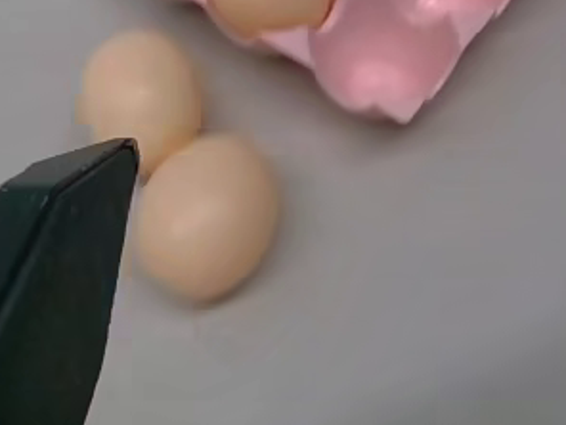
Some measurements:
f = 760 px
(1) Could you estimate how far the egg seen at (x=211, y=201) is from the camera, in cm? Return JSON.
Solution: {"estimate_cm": 19.3}
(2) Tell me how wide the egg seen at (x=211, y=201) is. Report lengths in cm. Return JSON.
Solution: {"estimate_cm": 3.7}
